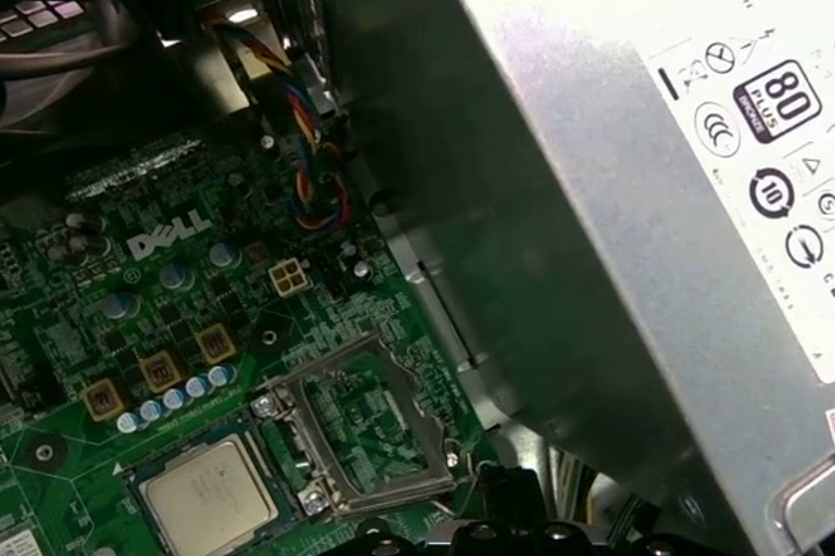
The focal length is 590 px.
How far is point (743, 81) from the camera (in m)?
0.079
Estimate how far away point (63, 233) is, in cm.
19.1
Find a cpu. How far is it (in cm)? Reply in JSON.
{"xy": [210, 498], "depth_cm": 18.4}
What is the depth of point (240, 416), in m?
0.191
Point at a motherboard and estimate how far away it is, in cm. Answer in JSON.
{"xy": [87, 316], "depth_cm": 19.0}
